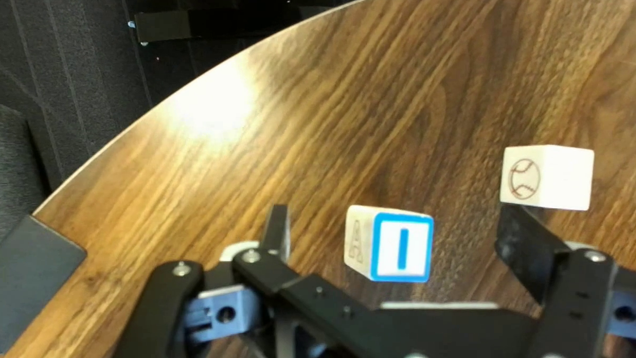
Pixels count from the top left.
How much more distant from the viewpoint is the surface at (101, 86) than the surface at (510, 5)? -> Roughly 877 millimeters
Depth reading at the surface at (117, 209)? -> Roughly 164 millimeters
Guess how far the surface at (106, 257) is from the lens. -> Roughly 164 millimeters
From this vantage point, how far off is the surface at (521, 289)? -> Roughly 224 millimeters
camera distance: the surface at (225, 38) less than the surface at (606, 247)? -> No
Length of the straight line joining the surface at (117, 209) and the surface at (101, 86)? -> Roughly 1097 millimeters
